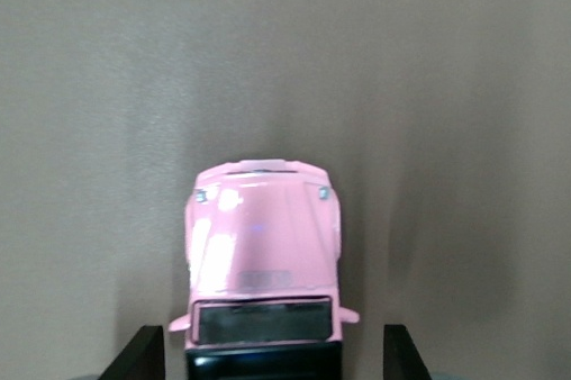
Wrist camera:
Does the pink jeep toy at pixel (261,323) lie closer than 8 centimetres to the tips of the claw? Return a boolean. true
